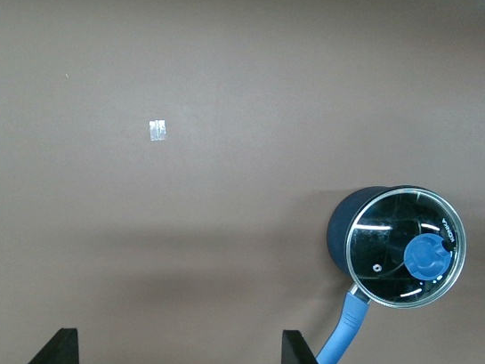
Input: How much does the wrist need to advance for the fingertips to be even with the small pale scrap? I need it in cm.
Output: Approximately 38.6 centimeters
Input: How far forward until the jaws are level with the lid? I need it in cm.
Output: Approximately 30.4 centimeters
